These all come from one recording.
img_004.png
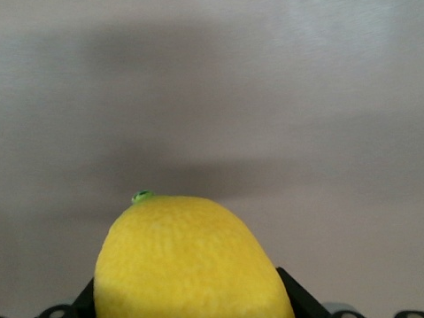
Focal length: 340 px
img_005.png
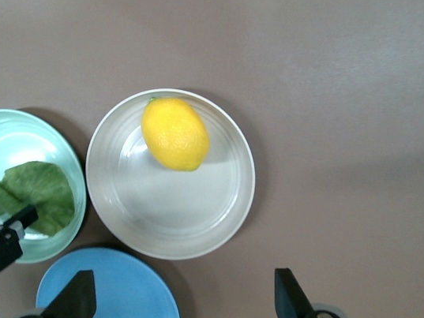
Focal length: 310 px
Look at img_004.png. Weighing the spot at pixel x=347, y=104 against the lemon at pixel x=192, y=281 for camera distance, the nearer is the lemon at pixel x=192, y=281.
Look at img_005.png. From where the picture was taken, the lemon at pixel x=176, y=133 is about thirty centimetres away.
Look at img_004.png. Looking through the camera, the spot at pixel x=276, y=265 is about twenty-eight centimetres away.
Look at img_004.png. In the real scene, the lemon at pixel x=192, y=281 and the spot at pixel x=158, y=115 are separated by sixteen centimetres, point to point.
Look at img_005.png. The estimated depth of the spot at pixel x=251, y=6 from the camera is thirty-three centimetres.
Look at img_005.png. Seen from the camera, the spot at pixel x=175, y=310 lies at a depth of thirty-seven centimetres.
